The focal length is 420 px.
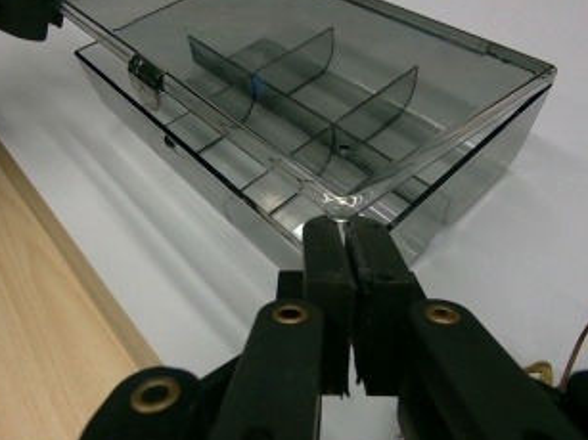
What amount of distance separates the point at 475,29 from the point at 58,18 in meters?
0.24

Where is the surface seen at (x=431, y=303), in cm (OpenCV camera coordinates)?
(2.4, 1.4, 7.1)

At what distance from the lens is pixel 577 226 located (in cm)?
17.1

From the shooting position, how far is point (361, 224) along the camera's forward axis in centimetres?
9.5

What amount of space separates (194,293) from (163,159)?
3.08 inches

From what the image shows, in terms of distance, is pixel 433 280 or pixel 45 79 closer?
pixel 433 280

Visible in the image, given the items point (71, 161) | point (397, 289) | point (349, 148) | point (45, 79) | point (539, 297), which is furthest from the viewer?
point (45, 79)

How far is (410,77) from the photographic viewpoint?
7.99 inches

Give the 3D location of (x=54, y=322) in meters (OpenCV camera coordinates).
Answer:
(-0.109, 0.047, 0.191)

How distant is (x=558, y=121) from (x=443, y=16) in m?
0.12

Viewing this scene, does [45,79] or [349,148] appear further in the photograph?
[45,79]

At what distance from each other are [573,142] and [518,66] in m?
0.06

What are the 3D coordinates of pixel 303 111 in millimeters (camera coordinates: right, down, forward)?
(5, -50, 191)

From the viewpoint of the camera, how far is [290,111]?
0.20 m

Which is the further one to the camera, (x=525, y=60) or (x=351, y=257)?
(x=525, y=60)

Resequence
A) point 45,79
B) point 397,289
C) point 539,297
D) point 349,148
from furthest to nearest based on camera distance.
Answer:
point 45,79 > point 349,148 > point 539,297 > point 397,289

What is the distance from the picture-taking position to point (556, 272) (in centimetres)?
15.9

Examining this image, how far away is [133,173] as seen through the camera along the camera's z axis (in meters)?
0.22

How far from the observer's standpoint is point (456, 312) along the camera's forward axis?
68mm

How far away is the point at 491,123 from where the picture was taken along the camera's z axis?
0.483 ft

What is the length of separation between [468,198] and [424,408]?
0.401 feet

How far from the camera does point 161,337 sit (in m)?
0.16

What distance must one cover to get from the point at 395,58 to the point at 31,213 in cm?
21.4
